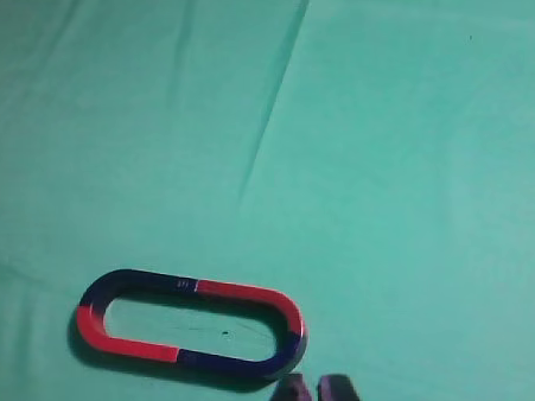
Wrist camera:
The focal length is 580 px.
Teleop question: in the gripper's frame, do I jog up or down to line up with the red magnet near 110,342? down
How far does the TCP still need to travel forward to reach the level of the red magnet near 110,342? around 9.5 in
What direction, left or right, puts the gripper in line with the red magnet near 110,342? left
